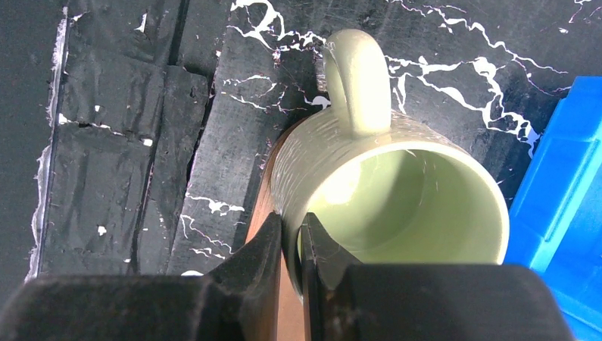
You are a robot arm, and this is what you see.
(1) Report the depth value at pixel (x=91, y=181). Roughly is fine.
Solution: 23cm
(2) Report the depth value at pixel (x=293, y=21). Roughly is fine.
Solution: 22cm
(3) Report the depth value at pixel (x=425, y=298). Roughly is fine.
Solution: 3cm
(4) Report the depth value at pixel (x=195, y=182). Roughly is fine.
Solution: 24cm
